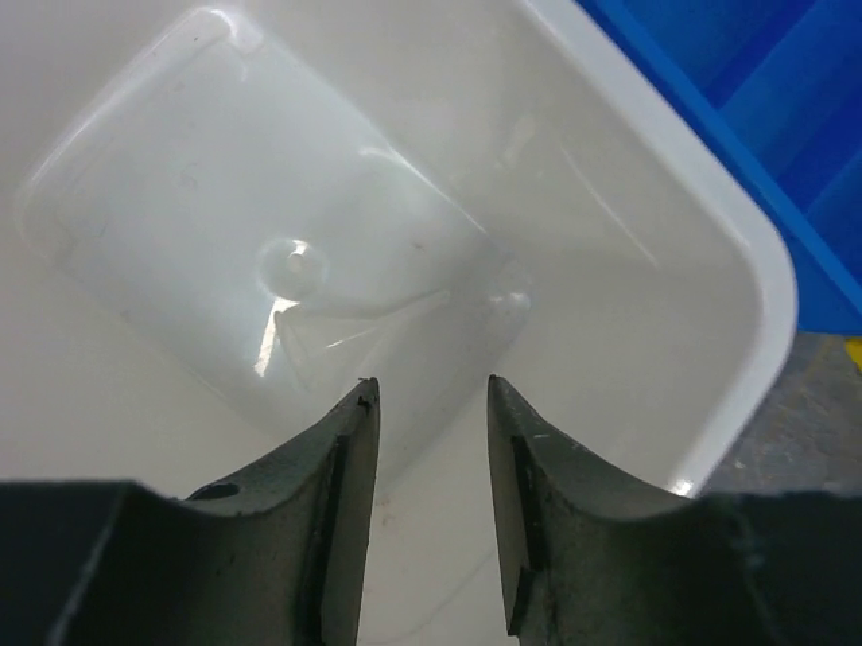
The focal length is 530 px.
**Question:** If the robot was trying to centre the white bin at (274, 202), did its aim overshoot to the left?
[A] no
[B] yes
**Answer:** [A]

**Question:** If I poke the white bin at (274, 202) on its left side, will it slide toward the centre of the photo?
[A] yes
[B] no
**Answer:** [A]

